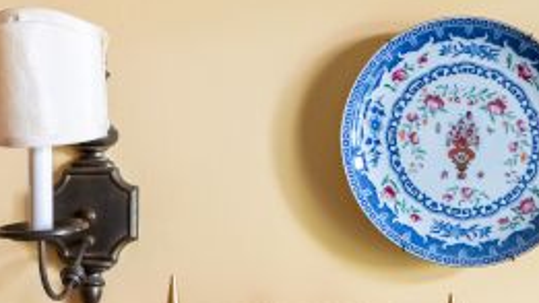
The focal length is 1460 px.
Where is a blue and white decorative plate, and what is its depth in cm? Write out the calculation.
Position in the image: (465, 141)
Edge pixels: (393, 40), (535, 244)
Apparent size = √((535 - 393)² + (244 - 40)²) = 249 px
True size ≈ 23.6 cm
Distance = focal length · true size / apparent size = 1460 · 23.6 / 249 = 138.4 cm
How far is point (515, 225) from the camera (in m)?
1.38
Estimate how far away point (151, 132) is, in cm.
138.5
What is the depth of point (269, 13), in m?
1.40
